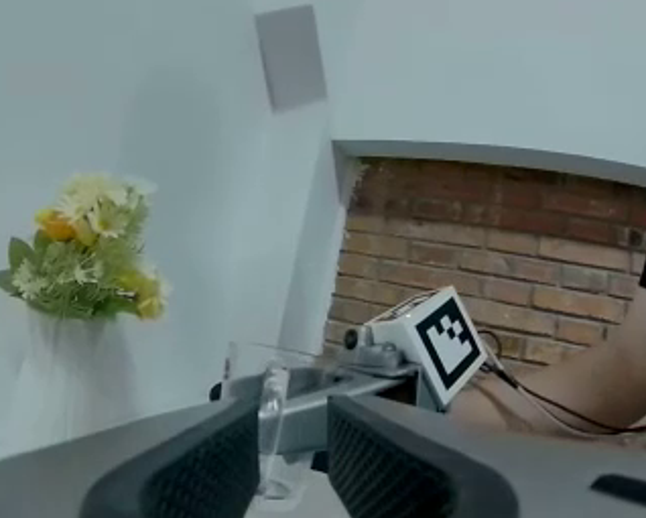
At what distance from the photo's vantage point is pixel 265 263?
0.644m

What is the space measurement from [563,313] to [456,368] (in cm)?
59.3

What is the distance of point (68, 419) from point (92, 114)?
38.1 cm

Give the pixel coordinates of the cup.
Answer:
[269,425]

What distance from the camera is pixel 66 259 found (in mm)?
175

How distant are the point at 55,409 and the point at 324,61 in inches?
28.79

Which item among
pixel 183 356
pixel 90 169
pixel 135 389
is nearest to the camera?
pixel 90 169

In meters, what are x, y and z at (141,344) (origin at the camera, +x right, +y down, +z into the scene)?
(-0.310, 0.149, 0.466)

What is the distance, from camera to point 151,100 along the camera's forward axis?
16.38 inches

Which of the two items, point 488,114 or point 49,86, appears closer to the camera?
point 49,86

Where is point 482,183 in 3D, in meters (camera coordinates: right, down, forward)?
(0.393, -0.183, 0.704)

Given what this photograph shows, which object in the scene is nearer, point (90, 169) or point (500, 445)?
point (500, 445)

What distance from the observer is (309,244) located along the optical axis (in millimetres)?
674

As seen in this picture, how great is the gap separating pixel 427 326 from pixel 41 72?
0.502 meters

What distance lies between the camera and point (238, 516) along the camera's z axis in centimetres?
8.9

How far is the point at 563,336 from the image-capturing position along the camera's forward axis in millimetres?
584

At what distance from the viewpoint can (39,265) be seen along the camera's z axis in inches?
7.02

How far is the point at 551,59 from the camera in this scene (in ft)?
1.765
